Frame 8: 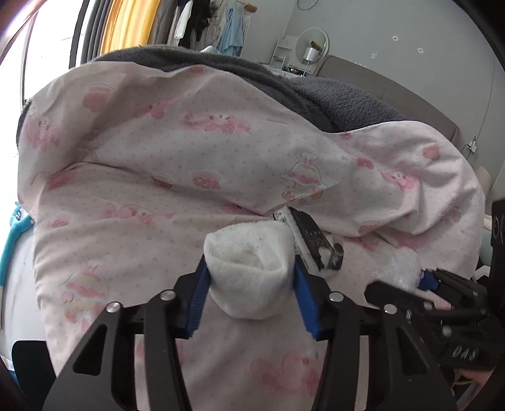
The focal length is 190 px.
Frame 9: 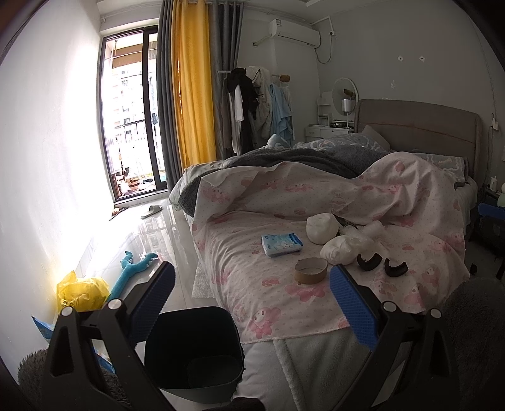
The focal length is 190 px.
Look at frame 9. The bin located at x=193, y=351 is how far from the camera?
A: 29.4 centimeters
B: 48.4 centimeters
B

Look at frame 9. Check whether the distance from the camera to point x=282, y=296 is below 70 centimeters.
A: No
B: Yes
B

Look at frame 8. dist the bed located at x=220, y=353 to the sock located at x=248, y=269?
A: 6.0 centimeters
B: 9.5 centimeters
A

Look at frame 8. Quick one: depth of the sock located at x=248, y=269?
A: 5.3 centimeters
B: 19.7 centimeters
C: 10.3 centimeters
C

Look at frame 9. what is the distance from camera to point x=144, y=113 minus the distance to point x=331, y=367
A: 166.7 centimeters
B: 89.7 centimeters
A

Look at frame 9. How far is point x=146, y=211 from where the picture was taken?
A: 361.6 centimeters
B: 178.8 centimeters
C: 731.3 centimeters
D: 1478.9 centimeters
B

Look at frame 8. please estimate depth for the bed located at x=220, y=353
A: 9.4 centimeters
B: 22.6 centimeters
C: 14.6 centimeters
A

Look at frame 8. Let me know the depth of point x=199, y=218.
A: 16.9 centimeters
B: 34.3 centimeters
A

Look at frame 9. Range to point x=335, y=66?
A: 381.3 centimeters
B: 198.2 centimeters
B

